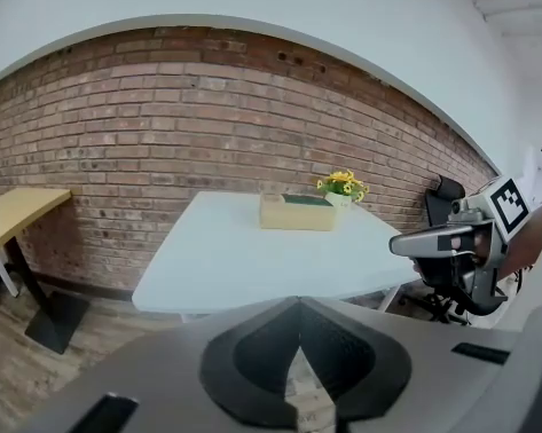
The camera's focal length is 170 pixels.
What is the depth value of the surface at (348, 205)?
Roughly 72.2cm.
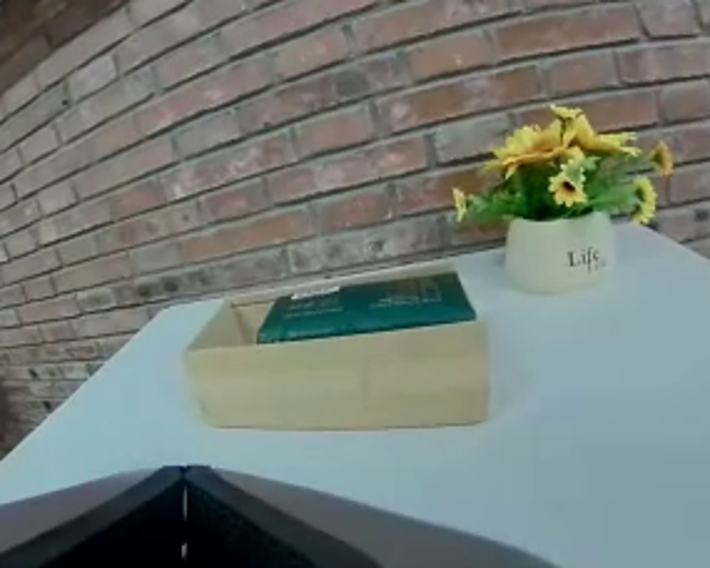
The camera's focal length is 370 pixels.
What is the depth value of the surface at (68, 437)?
Roughly 30.2cm.
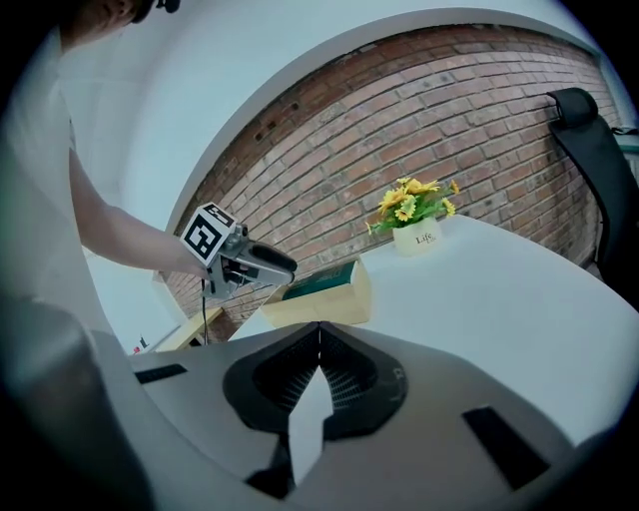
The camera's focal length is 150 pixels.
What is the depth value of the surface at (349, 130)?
Roughly 42.4cm.
